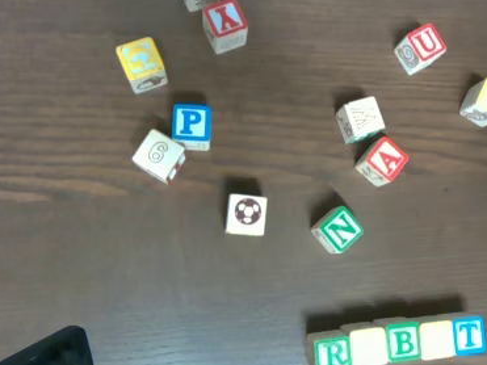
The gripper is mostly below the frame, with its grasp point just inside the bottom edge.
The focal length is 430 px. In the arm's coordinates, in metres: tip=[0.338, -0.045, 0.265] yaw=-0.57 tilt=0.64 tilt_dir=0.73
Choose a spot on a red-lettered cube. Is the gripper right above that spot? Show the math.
Red-lettered cube: at (382, 163)
Going straight down, the gripper lands at: (226, 291)
Error right in the picture ≈ 0.127 m
Error up in the picture ≈ 0.108 m
Picture right, in the arm's axes = (cos(yaw), sin(yaw)) = (cos(-0.57), sin(-0.57)) = (0.842, -0.540)
Picture up, in the arm's axes = (-sin(yaw), cos(yaw)) = (0.540, 0.842)
Move = error right · picture right + error up · picture up = 0.127 · (0.842, -0.540) + 0.108 · (0.540, 0.842) = (0.165, 0.022) m
Goal = tip + move = (0.338, -0.045) + (0.165, 0.022) = (0.503, -0.023) m
Distance to move = √(0.165² + 0.022²) = 0.166 m
Lined up (within 0.02 m)? 0.166 ≥ 0.02, so no
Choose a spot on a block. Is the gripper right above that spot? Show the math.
Block: at (139, 57)
Going straight down, the gripper lands at: (226, 291)
Error right in the picture ≈ -0.078 m
Error up in the picture ≈ 0.184 m
Picture right, in the arm's axes = (cos(yaw), sin(yaw)) = (cos(-0.57), sin(-0.57)) = (0.842, -0.540)
Picture up, in the arm's axes = (-sin(yaw), cos(yaw)) = (0.540, 0.842)
Move = error right · picture right + error up · picture up = -0.078 · (0.842, -0.540) + 0.184 · (0.540, 0.842) = (0.034, 0.197) m
Goal = tip + move = (0.338, -0.045) + (0.034, 0.197) = (0.372, 0.152) m
Distance to move = √(0.034² + 0.197²) = 0.200 m
Lined up (within 0.02 m)? 0.200 ≥ 0.02, so no
